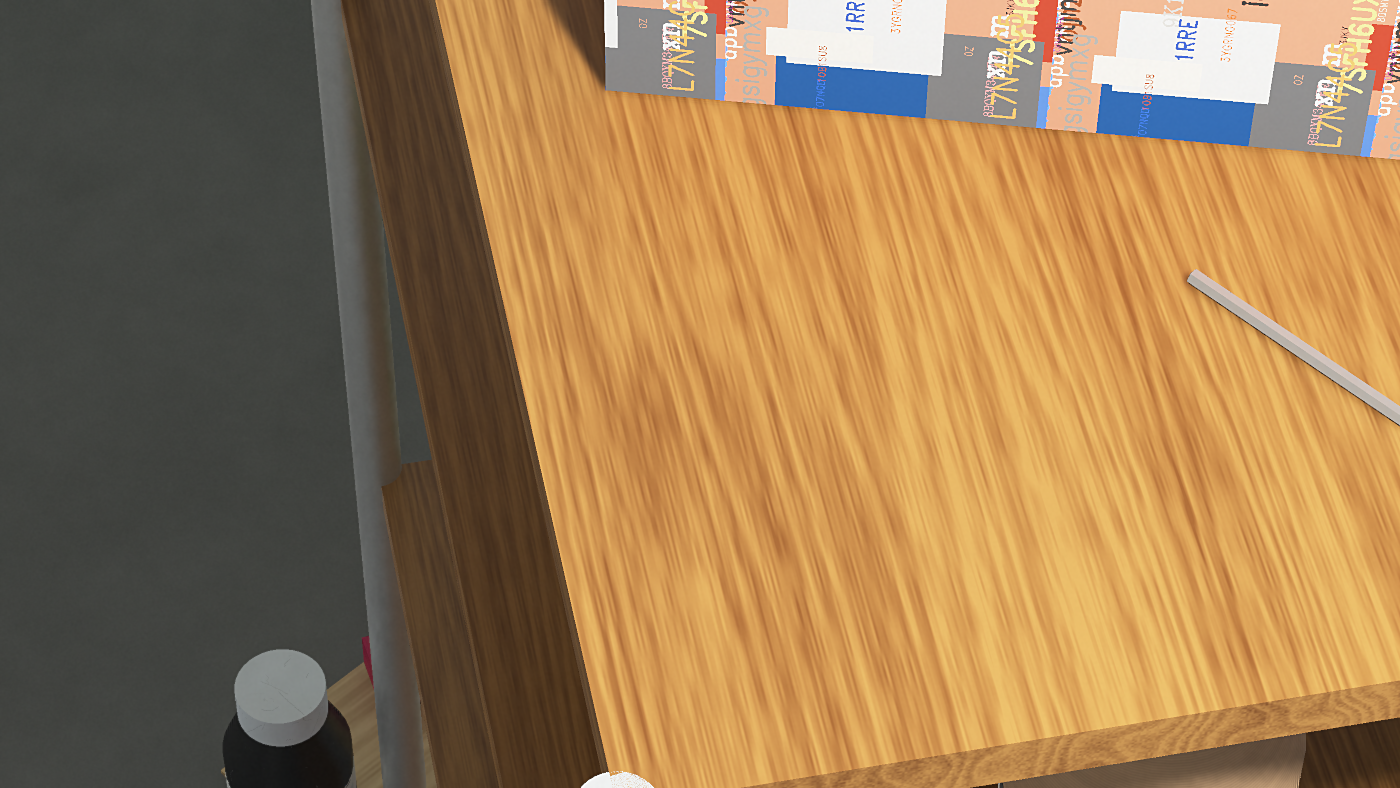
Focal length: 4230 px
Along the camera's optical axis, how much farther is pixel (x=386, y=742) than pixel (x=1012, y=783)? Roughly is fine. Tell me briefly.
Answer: Close to 22 inches.
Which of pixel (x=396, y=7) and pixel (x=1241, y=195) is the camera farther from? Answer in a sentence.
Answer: Pixel (x=396, y=7), it's more distant.
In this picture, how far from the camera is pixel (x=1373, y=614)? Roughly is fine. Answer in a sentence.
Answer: The camera is 29 inches from pixel (x=1373, y=614).
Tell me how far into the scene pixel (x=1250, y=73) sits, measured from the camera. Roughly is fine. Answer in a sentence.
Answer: It's 31 inches away.
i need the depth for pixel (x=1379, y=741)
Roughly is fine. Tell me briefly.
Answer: 39 inches, roughly.
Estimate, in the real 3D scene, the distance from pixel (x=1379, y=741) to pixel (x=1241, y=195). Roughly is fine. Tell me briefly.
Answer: About 9 inches, straight-line.
